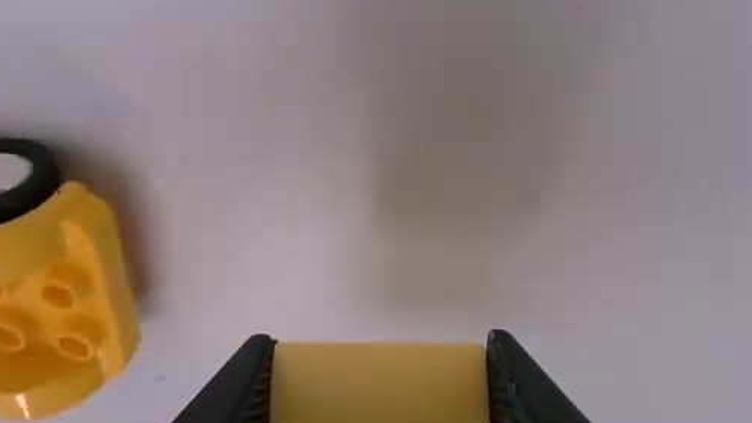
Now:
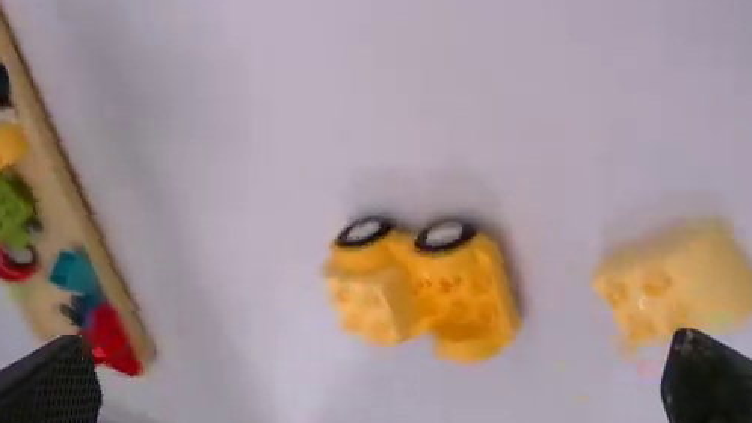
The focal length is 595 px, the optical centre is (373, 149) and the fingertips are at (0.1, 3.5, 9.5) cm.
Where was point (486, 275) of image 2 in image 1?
[84, 272]
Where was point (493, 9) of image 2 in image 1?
out of view
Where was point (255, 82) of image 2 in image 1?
out of view
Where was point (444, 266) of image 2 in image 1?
out of view
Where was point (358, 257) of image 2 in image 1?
out of view
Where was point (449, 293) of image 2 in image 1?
out of view
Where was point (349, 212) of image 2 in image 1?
out of view
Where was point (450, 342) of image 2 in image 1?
out of view
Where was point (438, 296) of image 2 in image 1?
out of view
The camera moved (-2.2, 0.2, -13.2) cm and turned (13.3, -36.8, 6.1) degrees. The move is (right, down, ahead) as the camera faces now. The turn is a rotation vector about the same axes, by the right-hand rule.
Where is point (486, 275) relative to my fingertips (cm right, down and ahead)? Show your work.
Same point in image 1: (84, 272)
Lens distortion: small
Without the rotation = (84, 272) rotated by (-13.3, 36.8, -6.1) degrees = (505, 423)
Shift in y = 423 - 275 = 148 px
Pixels from centre = 423 - 149 = 274 px
Depth = (focal length · move down - pixels from centre · move ahead) / shift = (595 · 0.2 - 274 · (-13.2)) / 148 = (119 - (-3616.8)) / 148 = 3735.8 / 148 = 25.2 cm
Right of the camera = (x - centre x) · depth / focal length = (486 - 373) · 25.2 / 595 = 4.8 cm
Down from the camera = (y - centre y) · depth / focal length = (275 - 149) · 25.2 / 595 = 5.3 cm
From the fingertips = (right, down, depth) - fingertips = (4.8, 5.3, 25.2) - (0.1, 3.5, 9.5) = (4.7, 1.8, 15.7) cm
Is that point where the fingertips would close? no
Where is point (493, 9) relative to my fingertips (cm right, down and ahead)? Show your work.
Same point in image 1: out of view, so can't triangulate
Estimated depth ≈ 22.4 cm
Right of the camera = (x - centre x) · depth / focal length = (493 - 373) · 22.4 / 595 = 4.5 cm
Down from the camera = (y - centre y) · depth / focal length = (9 - 149) · 22.4 / 595 = -5.3 cm
From the fingertips = (right, down, depth) - fingertips = (4.5, -5.3, 22.4) - (0.1, 3.5, 9.5) = (4.4, -8.8, 12.9) cm
Is that point where the fingertips would close? no
